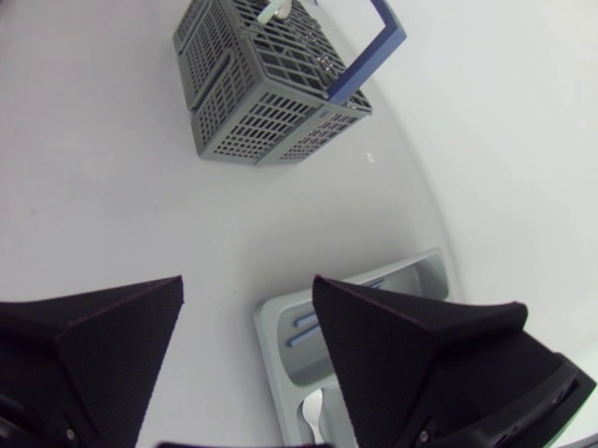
- farther from camera: the spot at (55,215) than the spot at (117,376)? (yes/no)
- Yes.
- Would you say the basket located at (263,112) or the spot at (338,157) is farther from the camera? Use a full sentence.
- Of the basket located at (263,112) and the spot at (338,157), the more remote from the camera is the spot at (338,157).
- Length of the straight line joining the basket located at (263,112) and the spot at (55,215)? Use a full sentence.
- The distance of the basket located at (263,112) from the spot at (55,215) is about 0.18 metres.
- Can you estimate how far the spot at (267,91) is from the spot at (242,25)? Use a full sentence.
- The distance of the spot at (242,25) from the spot at (267,91) is about 0.07 metres.
- which one is more distant the spot at (267,91) or the spot at (318,372)
Use a full sentence.
- Measured from the camera, the farther of the spot at (267,91) and the spot at (318,372) is the spot at (318,372).
- What's the camera's distance to the spot at (95,92)? Use a full sentence.
- The spot at (95,92) has a depth from the camera of 0.20 metres.
- For this image, determine the depth of the spot at (242,25). Use a full sentence.
- The spot at (242,25) has a depth from the camera of 0.19 metres.
